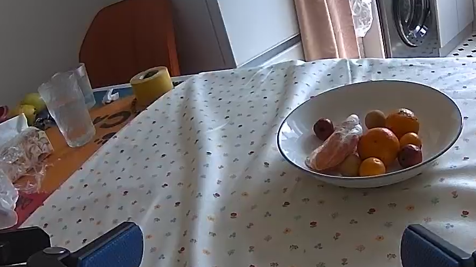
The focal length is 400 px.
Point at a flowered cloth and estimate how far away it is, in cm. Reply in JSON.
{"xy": [236, 205], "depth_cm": 43.0}
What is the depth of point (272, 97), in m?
0.653
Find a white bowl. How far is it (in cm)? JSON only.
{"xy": [442, 103], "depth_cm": 44.4}
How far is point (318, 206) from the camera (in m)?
0.399
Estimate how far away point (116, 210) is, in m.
0.475
